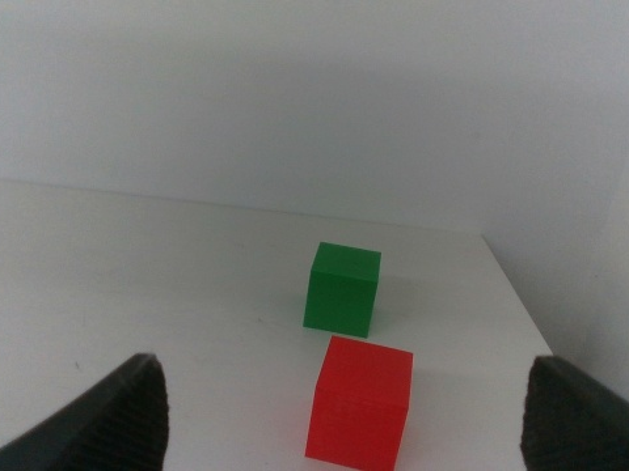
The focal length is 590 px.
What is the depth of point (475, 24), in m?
0.586
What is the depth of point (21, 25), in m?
0.580
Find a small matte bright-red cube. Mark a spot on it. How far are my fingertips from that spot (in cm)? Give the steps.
Where the fingertips would meet: pixel (346, 398), depth ≈ 11.9 cm
Small matte bright-red cube: pixel (358, 404), depth ≈ 30.9 cm
Ahead = object depth - fingertip depth = 30.9 - 11.9 = 19.0 cm
Right of the fingertips ≈ 1.8 cm
Down from the fingertips ≈ 5.5 cm
Straight-line distance = sqrt(ahead^2 + right^2 + down^2) = sqrt(19.0^2 + 1.8^2 + 5.5^2) = 19.9 cm
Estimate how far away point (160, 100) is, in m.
0.610
